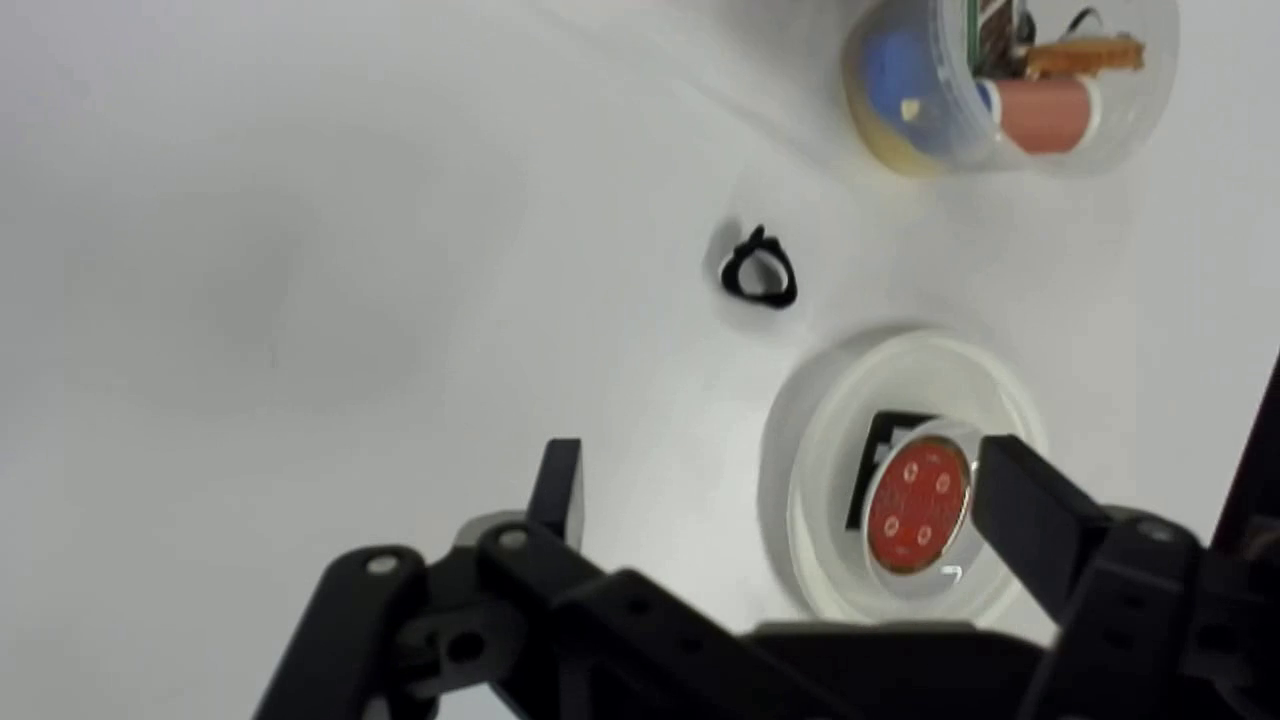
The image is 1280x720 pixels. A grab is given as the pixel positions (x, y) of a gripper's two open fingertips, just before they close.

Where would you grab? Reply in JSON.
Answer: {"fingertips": [[748, 201], [761, 335]]}

